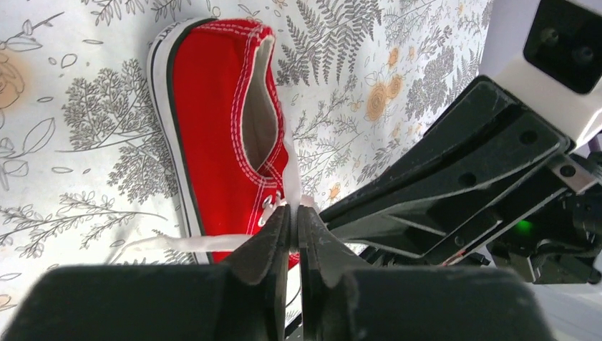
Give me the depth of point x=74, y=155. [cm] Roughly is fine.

I'd say 17 centimetres.

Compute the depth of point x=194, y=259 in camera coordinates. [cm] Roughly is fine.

Estimated at 25 centimetres.

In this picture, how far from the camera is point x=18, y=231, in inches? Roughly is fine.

6 inches or so.

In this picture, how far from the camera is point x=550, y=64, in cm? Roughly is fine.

Depth: 16 centimetres.

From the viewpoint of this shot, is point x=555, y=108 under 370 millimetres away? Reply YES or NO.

YES

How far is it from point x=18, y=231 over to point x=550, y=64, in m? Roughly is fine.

roughly 0.29 metres

